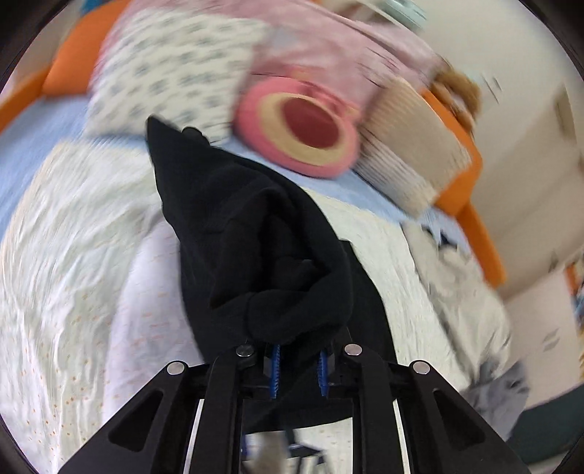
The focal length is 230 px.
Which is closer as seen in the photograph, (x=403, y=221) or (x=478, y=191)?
(x=403, y=221)

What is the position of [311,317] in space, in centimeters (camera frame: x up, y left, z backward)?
(-2.5, -0.7, -8.3)

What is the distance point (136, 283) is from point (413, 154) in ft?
2.475

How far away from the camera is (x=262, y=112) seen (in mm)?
450

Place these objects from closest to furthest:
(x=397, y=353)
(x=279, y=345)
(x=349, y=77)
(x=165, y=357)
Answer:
(x=279, y=345), (x=165, y=357), (x=397, y=353), (x=349, y=77)

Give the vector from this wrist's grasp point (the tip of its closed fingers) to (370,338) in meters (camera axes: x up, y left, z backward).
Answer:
(-0.114, -0.131, -0.217)

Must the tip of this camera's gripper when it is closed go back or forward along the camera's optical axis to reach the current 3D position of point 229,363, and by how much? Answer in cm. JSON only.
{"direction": "back", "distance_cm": 6.2}

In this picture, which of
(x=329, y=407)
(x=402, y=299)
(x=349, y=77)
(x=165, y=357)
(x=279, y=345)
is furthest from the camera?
(x=349, y=77)

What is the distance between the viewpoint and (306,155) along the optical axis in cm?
50.9

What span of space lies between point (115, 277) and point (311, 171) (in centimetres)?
49.5

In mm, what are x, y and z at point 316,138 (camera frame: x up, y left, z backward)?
(274, -54, -492)

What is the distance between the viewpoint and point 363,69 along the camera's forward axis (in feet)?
1.669

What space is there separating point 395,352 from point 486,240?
873 mm

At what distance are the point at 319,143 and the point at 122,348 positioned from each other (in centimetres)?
56.3

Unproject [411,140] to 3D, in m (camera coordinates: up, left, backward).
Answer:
(0.337, -0.356, -0.555)

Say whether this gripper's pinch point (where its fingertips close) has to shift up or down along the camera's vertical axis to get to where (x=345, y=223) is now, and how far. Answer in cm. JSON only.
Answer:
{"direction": "up", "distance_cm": 10.3}

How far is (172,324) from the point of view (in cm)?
24.8

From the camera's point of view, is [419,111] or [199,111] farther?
[419,111]

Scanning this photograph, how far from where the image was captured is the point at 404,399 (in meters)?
0.058

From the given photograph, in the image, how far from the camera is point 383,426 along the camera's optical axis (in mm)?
41

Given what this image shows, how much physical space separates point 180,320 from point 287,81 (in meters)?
0.570

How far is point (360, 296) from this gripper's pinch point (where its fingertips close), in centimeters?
30.0

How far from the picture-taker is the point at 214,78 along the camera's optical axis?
376mm

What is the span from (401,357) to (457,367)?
253mm

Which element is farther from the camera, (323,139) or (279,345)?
(323,139)

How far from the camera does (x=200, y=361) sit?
9.41 inches

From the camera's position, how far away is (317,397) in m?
0.258
